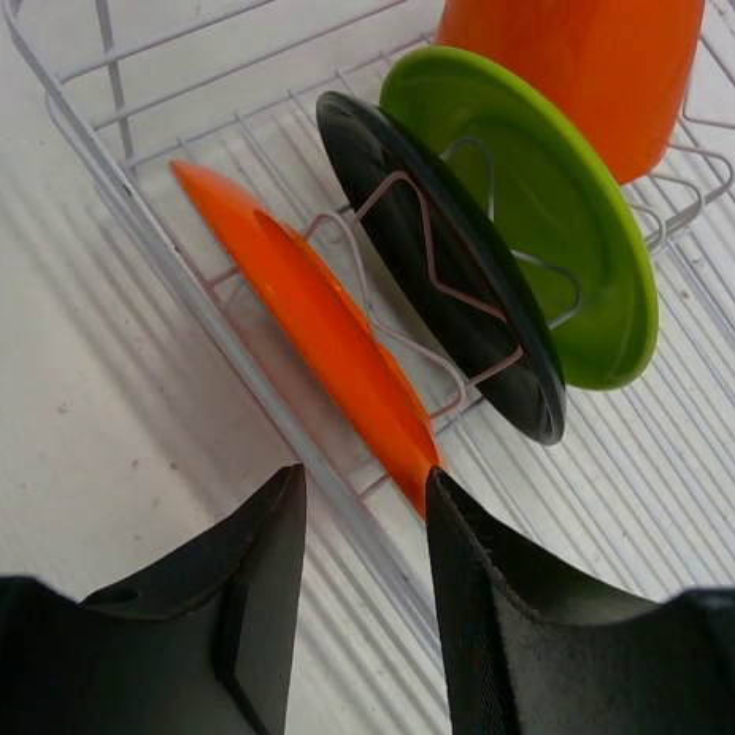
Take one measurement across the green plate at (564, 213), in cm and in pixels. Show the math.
True span: about 12.9 cm
Edge pixels: (432, 46), (647, 364)
Apparent span = sqrt((647 - 432)^2 + (364 - 46)^2) = 384 px
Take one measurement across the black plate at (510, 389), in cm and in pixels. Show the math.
True span: about 12.7 cm
Edge pixels: (338, 94), (563, 430)
Apparent span = sqrt((563 - 338)^2 + (430 - 94)^2) = 404 px
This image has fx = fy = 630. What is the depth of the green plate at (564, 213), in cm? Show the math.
Distance = focal length * true span / apparent span = 630 * 12.9 / 384 = 21.2 cm
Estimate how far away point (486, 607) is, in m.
0.07
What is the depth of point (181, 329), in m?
0.27
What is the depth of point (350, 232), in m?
0.30
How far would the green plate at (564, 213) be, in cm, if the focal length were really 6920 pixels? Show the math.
Distance = focal length * true span / apparent span = 6920 * 12.9 / 384 = 232.5 cm
